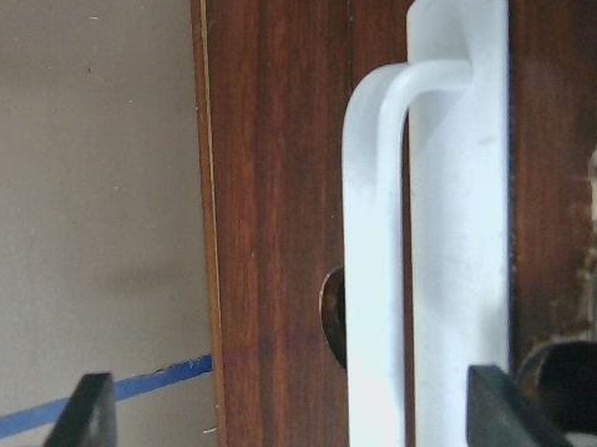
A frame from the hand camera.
(1) In the wrist camera image, what side-to-side and up-down translation aligns the tool tip with the white bar handle at column 379, row 267, in meters?
Solution: 0.019 meters right and 0.039 meters up, then it's aligned.
